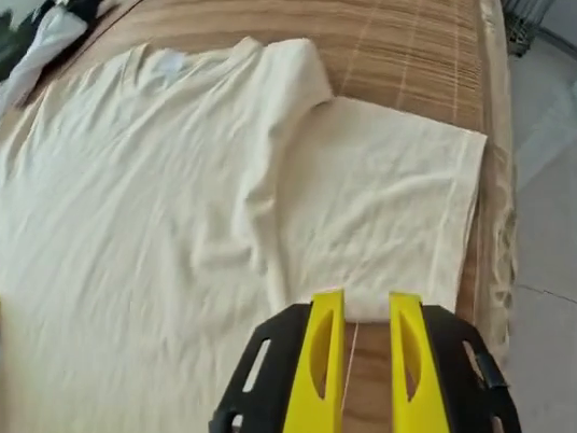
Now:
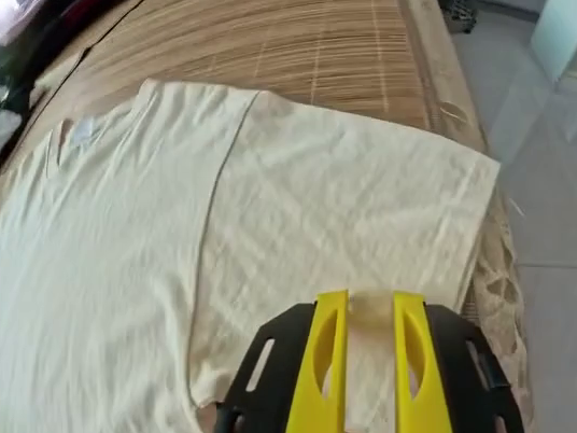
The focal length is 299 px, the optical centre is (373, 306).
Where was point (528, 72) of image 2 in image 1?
[564, 108]
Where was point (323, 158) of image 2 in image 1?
[398, 164]
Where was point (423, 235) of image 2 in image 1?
[460, 243]
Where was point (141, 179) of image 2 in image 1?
[232, 129]
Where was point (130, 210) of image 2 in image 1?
[220, 154]
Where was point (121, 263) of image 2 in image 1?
[206, 198]
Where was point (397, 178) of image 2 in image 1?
[450, 196]
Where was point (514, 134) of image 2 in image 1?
[535, 162]
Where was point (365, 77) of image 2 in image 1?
[439, 102]
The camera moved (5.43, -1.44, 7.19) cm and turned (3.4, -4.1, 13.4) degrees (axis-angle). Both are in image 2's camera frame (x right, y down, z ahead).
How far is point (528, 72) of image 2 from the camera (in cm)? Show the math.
In image 1: (564, 108)
Lens distortion: too large to triangulate
Depth ~ 113.1 cm
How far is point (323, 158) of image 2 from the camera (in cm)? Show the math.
In image 1: (398, 164)
Lens distortion: too large to triangulate
Depth ~ 22.1 cm
